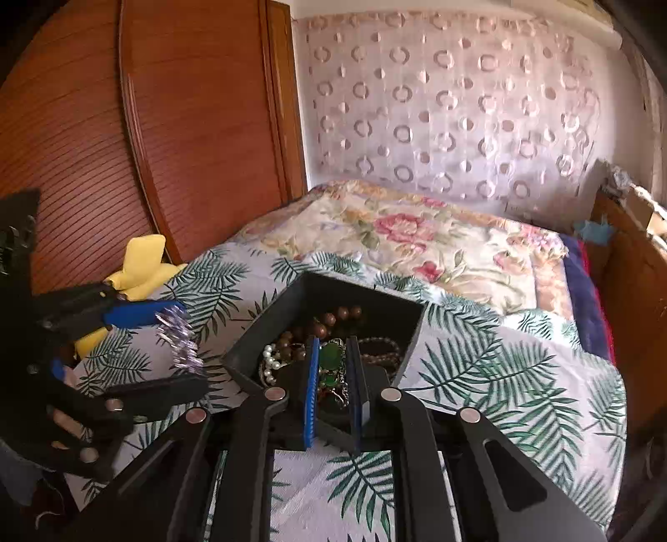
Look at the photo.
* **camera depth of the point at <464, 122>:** 53.7 inches
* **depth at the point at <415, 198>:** 48.9 inches
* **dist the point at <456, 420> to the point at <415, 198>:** 52.3 inches
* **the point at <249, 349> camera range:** 8.4 inches
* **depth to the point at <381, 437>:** 2.6 inches
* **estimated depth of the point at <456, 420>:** 2.6 inches
